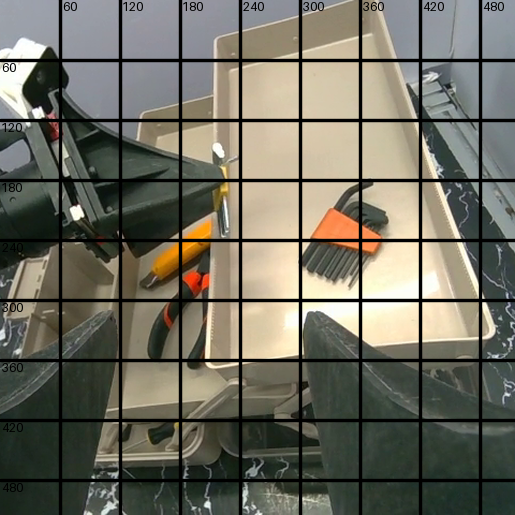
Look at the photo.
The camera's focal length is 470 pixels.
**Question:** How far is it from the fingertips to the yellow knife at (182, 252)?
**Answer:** 31.4 cm.

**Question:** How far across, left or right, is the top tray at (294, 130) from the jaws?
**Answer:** Right: 8.9 cm.

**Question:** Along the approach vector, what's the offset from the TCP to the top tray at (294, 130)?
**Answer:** 30.0 cm.

